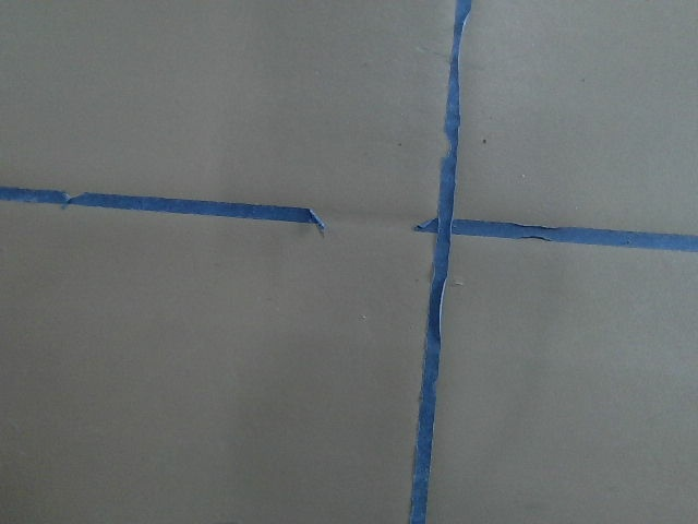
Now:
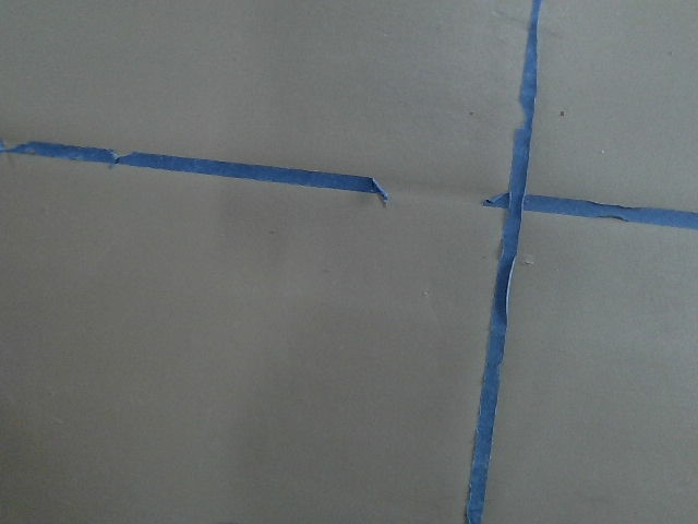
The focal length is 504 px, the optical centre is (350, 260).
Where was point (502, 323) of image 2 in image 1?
[436, 342]
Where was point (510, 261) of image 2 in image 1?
[442, 283]
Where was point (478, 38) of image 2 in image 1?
[403, 73]
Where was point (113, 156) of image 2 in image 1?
[66, 197]
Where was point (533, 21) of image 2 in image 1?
[455, 55]
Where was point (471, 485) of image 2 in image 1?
[413, 498]
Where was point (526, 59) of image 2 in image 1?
[449, 91]
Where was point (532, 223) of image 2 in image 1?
[461, 246]
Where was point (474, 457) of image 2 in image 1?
[415, 472]
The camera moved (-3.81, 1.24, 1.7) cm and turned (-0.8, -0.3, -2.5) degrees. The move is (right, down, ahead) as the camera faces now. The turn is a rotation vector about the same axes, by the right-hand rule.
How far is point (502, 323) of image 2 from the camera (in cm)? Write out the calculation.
In image 1: (436, 342)
Lens distortion: small
With the camera's turn undone = (436, 342) rotated by (0.8, 0.3, 2.5) degrees = (435, 339)
Shift in x = 435 - 502 = -67 px
Pixels from centre = 435 - 350 = 85 px
Depth = (focal length * move right - pixels from centre * move ahead) / shift = (504 * (-3.81) - 85 * 1.7) / (-67) = (-1920.24 - 144.5) / (-67) = -2064.74 / (-67) = 30.8 cm
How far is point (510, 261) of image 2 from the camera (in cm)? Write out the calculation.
In image 1: (442, 283)
Lens distortion: small
With the camera's turn undone = (442, 283) rotated by (0.8, 0.3, 2.5) degrees = (444, 280)
Shift in x = 444 - 510 = -66 px
Pixels from centre = 444 - 350 = 94 px
Depth = (focal length * move right - pixels from centre * move ahead) / shift = (504 * (-3.81) - 94 * 1.7) / (-66) = (-1920.24 - 159.8) / (-66) = -2080.04 / (-66) = 31.5 cm
